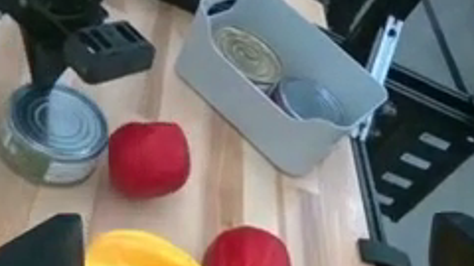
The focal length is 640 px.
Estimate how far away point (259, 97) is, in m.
0.613
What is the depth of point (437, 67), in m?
3.072
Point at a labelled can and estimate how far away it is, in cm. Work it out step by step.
Pixel: (52, 129)
Opposite edges: (52, 89), (52, 184)
Size in the image = 184 - 89 = 95 px
Real size ~ 7.6 cm
Distance = focal length * real size / size in the image = 640 * 7.6 / 95 = 51.2 cm
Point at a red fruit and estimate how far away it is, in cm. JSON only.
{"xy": [245, 257], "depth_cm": 45.8}
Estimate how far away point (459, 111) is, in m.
0.876
